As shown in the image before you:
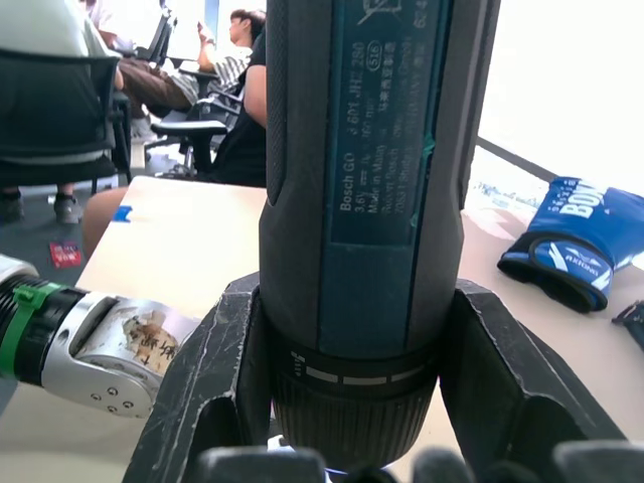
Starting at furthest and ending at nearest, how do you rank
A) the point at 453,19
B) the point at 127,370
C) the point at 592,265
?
the point at 592,265 > the point at 127,370 > the point at 453,19

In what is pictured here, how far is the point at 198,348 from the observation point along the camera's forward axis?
6.4 cm

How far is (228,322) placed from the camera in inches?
2.70

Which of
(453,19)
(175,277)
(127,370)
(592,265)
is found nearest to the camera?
(453,19)

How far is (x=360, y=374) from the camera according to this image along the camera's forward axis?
2.77 inches

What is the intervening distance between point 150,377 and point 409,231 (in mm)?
184

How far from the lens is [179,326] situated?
0.732ft

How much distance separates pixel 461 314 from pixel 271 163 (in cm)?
4.4

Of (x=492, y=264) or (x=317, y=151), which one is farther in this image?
(x=492, y=264)

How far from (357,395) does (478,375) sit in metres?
0.021

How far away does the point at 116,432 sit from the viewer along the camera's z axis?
0.243 metres

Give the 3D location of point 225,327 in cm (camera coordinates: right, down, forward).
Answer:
(-1.7, 1.5, 6.7)

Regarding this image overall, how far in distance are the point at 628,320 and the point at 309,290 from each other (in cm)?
52.9

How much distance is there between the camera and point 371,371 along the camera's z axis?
0.070 metres

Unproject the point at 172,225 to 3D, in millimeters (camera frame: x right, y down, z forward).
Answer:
(-179, -14, 468)

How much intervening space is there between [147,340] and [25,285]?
0.074 m

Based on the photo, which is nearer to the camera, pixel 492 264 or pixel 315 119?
pixel 315 119

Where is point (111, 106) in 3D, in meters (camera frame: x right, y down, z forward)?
(-0.736, -0.452, 1.363)

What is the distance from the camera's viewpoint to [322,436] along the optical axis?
7.8 cm

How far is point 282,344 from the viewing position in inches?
2.91

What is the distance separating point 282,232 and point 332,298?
13 mm

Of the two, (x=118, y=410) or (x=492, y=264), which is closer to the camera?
(x=118, y=410)

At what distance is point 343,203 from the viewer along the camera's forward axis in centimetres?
6.1
